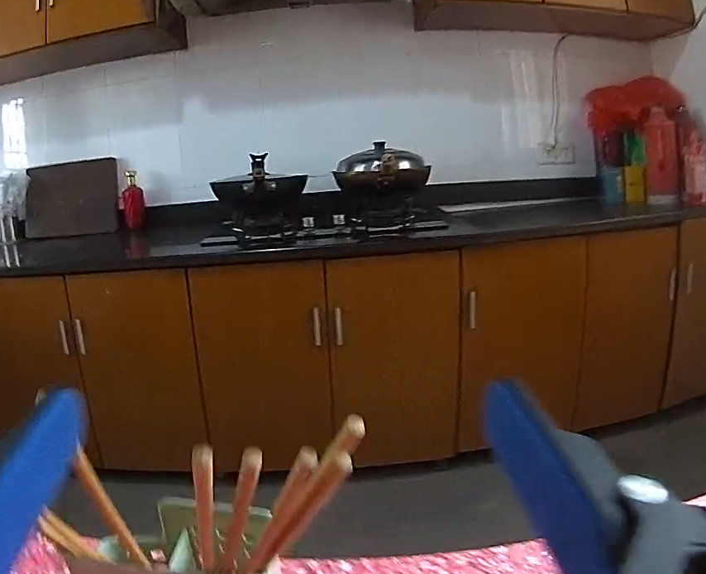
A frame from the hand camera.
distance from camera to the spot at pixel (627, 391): 1.568 m.
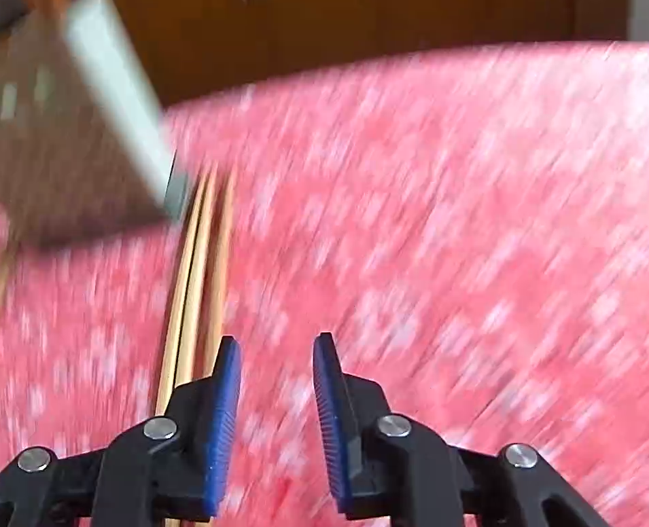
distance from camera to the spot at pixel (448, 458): 0.071 m.
